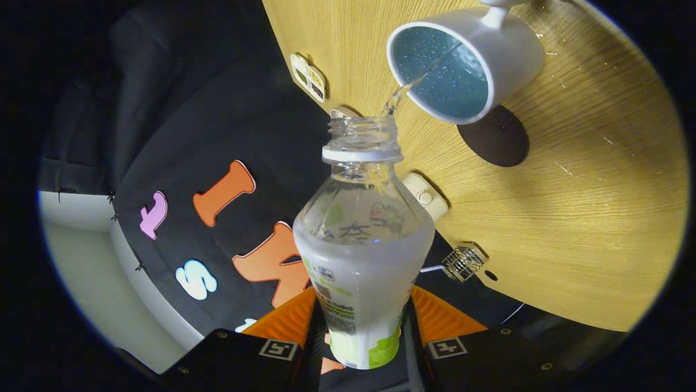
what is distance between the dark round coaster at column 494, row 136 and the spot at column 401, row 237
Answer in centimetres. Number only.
21.0
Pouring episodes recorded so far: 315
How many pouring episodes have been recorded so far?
315 episodes
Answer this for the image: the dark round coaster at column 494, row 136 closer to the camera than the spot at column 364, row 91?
yes
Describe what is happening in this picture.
Clear liquid is being poured from a white mug with a blue-green inside into a plastic bottle held by a gripper, with a wooden table and colourful letters on dark fabric behind.
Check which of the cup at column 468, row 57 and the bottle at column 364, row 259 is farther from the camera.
cup
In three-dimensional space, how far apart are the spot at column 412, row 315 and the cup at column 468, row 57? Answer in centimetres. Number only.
22.7
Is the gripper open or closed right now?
Closed around a bottle
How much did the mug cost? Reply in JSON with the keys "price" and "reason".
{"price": null, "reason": "The photo doesn't show what the mug cost."}
